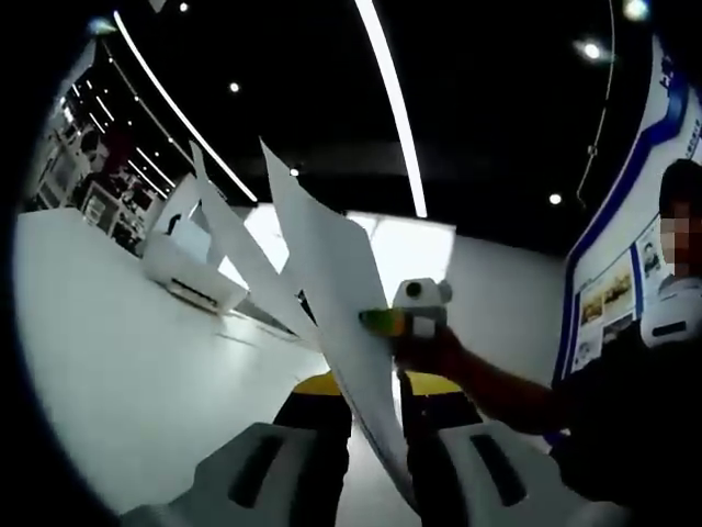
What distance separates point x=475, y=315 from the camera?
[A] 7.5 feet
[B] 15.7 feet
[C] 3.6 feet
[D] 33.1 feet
[A] 7.5 feet

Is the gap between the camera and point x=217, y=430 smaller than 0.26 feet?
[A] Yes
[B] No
[B] No

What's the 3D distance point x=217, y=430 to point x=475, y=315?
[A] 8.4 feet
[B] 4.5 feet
[A] 8.4 feet

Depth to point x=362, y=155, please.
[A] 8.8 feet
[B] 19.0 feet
[A] 8.8 feet

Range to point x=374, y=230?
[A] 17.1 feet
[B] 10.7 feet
[B] 10.7 feet

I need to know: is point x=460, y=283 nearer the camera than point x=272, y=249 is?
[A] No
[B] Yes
[B] Yes

